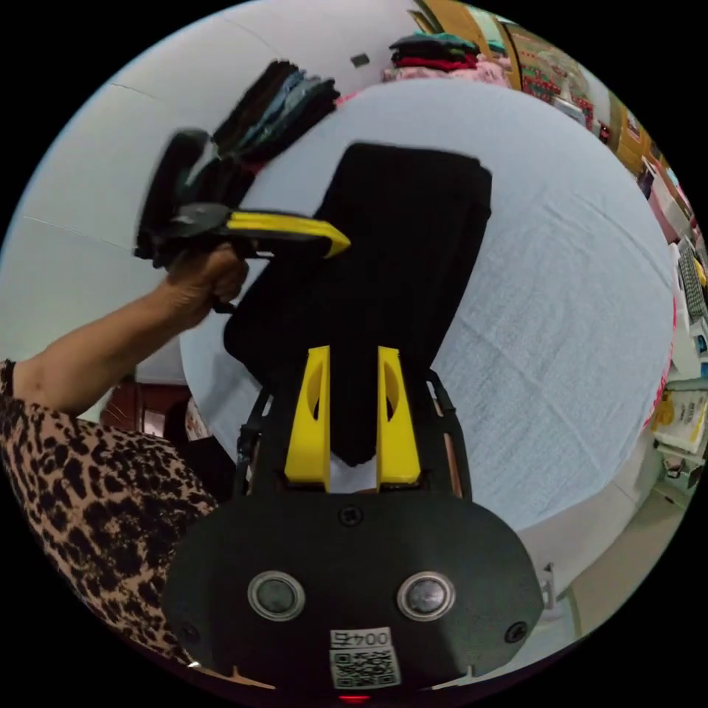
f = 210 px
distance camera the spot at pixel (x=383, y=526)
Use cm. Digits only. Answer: 4
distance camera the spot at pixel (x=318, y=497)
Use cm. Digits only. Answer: 5
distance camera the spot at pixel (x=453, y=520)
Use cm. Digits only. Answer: 4
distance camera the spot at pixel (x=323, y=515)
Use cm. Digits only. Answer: 5
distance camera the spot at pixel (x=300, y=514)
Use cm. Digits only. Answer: 5
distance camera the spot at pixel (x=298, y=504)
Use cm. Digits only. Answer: 5
